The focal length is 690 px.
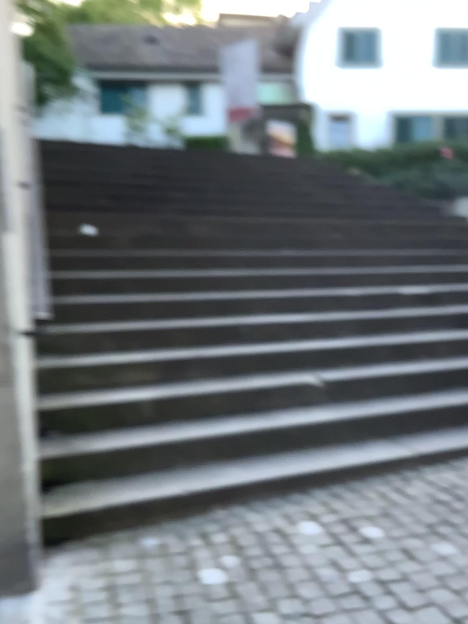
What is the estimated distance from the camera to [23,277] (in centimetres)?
250

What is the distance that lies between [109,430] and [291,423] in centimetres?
102

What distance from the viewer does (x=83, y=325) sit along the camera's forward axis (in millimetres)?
4356

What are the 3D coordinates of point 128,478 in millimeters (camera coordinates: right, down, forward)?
(-497, 783, 3241)

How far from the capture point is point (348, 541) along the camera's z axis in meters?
2.83

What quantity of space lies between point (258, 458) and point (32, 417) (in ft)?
4.38

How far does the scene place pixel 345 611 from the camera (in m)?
2.31

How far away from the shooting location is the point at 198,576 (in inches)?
101

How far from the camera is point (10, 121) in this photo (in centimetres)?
245

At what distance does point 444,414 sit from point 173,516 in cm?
196

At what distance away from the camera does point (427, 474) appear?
3577 millimetres

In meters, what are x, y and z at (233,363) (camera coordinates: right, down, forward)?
(0.00, 0.32, 4.30)

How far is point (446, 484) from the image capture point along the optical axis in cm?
343

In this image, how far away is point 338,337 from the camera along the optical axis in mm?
4889

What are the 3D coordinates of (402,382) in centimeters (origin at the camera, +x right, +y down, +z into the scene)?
(111, 46, 449)

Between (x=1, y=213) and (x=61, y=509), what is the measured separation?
4.33 ft
